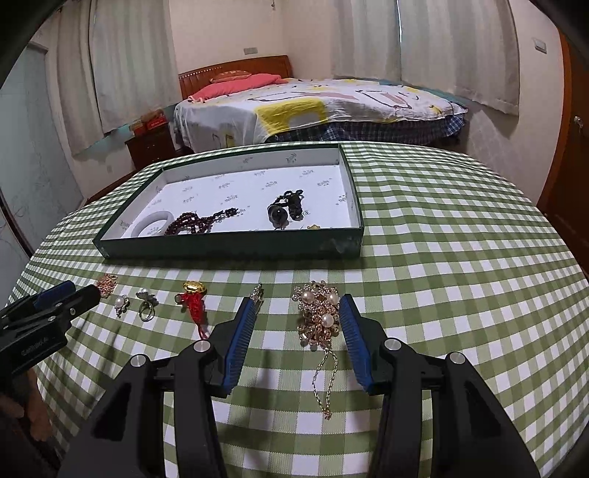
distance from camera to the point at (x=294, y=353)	0.139 m
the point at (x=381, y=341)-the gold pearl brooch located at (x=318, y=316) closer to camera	The point at (x=381, y=341)
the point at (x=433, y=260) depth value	0.182 m
